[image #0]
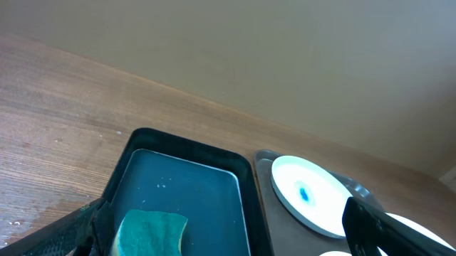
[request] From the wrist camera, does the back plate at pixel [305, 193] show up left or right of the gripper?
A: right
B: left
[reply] A
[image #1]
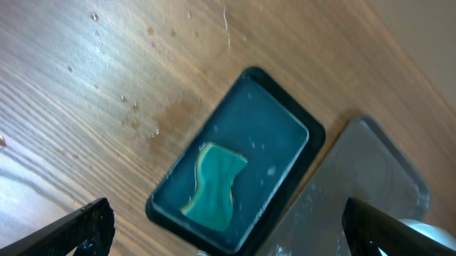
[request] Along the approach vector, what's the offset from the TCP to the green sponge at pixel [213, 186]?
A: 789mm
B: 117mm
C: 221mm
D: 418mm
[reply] C
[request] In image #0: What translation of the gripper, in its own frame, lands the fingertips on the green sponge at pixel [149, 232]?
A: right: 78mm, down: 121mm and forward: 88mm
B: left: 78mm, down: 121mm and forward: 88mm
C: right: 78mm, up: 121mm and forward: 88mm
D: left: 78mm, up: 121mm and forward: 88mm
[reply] B
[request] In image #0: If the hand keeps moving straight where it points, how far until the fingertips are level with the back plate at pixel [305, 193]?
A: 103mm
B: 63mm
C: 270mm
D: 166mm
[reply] C
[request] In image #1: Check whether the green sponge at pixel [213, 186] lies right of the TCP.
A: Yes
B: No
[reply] B
